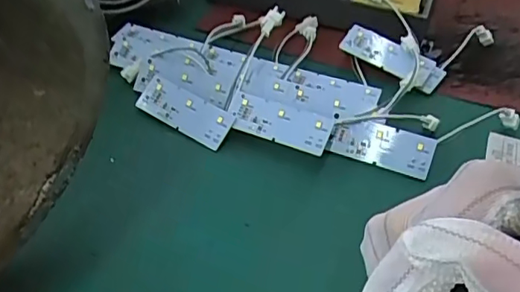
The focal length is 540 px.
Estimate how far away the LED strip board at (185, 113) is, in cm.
34.0
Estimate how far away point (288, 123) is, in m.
0.322
